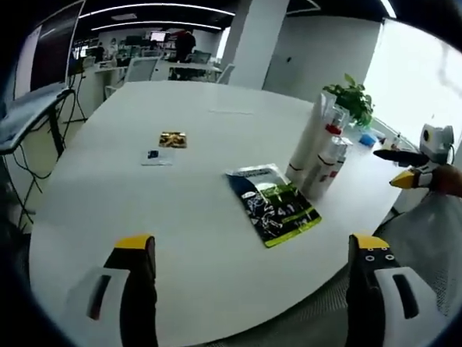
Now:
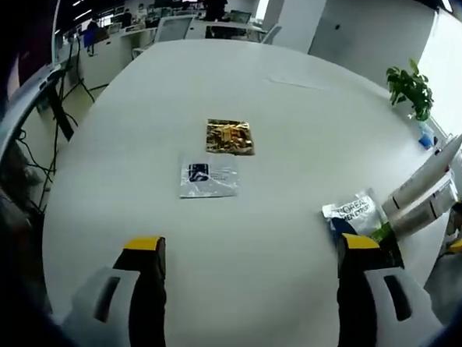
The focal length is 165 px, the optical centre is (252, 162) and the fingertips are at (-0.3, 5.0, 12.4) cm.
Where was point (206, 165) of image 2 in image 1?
[157, 151]
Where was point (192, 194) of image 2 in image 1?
[148, 163]
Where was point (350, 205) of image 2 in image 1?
[251, 171]
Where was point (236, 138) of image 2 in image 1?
[177, 140]
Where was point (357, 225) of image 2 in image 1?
[255, 180]
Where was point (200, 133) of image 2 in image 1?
[156, 138]
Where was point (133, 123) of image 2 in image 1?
[115, 133]
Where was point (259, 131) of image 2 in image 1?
[194, 138]
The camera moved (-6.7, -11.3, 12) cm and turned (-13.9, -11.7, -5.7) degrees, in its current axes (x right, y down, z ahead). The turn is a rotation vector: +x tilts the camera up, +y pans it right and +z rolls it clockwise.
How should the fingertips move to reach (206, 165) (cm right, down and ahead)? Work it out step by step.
Match in image 1: (157, 151)
Lens distortion: large, but it mostly cancels out here
With the camera's turn undone = (157, 151) rotated by (13.9, 11.7, 5.7) degrees = (198, 105)
Shift in y = 105 − 165 = -60 px
Pixels from centre = 105 − 162 = -57 px
Depth = (focal length × move down − pixels from centre × move ahead) / shift = (165 × (-11.3) − (-57) × 12) / (-60) = (-1864.5 − (-684)) / (-60) = -1180.5 / (-60) = 19.7 cm
Right of the camera ≈ -5.7 cm
Down from the camera ≈ 0.4 cm
From the fingertips = (right, down, depth) − fingertips = (-5.7, 0.4, 19.7) − (-0.3, 5.0, 12.4) = (-5.4, -4.6, 7.3) cm
Between the fingers? no
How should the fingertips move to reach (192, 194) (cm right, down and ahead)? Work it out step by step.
Match in image 1: (148, 163)
Lens distortion: large, but it mostly cancels out here
With the camera's turn undone = (148, 163) rotated by (13.9, 11.7, 5.7) degrees = (190, 116)
Shift in y = 116 − 194 = -78 px
Pixels from centre = 116 − 162 = -46 px
Depth = (focal length × move down − pixels from centre × move ahead) / shift = (165 × (-11.3) − (-46) × 12) / (-78) = (-1864.5 − (-552)) / (-78) = -1312.5 / (-78) = 16.8 cm
Right of the camera ≈ -6.5 cm
Down from the camera ≈ 3.5 cm
From the fingertips = (right, down, depth) − fingertips = (-6.5, 3.5, 16.8) − (-0.3, 5.0, 12.4) = (-6.2, -1.5, 4.4) cm
Between the fingers? no
